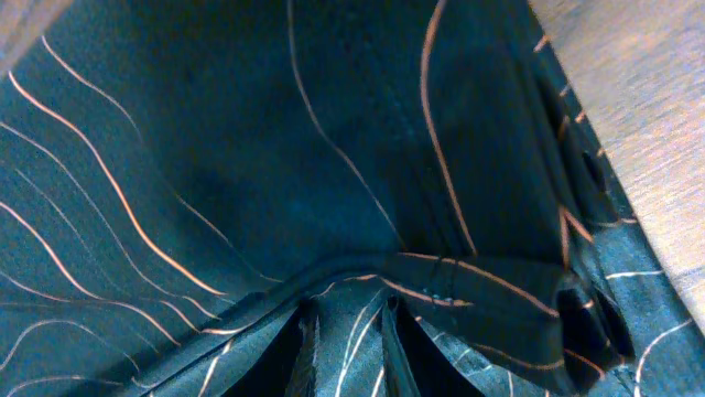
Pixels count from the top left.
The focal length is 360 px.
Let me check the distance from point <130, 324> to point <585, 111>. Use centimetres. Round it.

~13 centimetres.

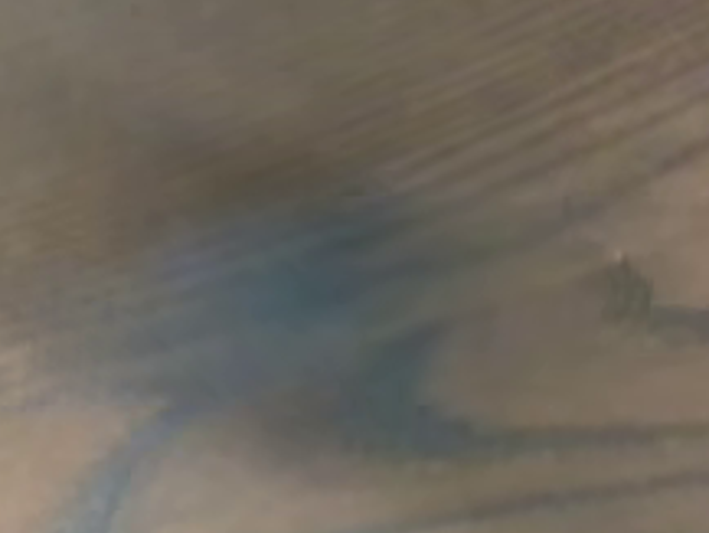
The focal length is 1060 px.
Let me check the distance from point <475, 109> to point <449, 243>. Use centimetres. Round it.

~4 centimetres.

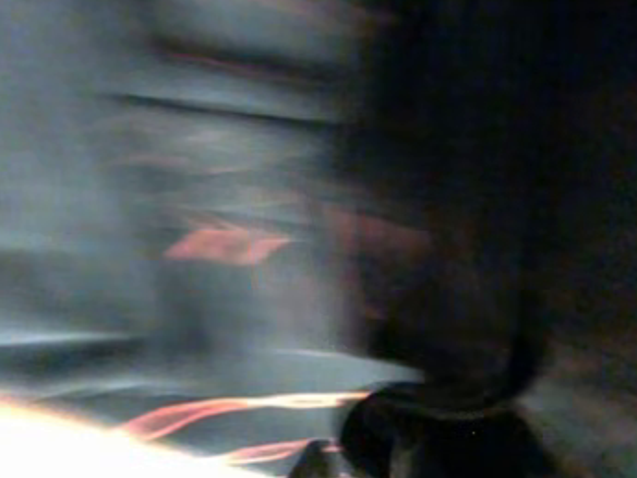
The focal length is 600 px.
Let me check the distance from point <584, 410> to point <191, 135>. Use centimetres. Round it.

~10 centimetres.

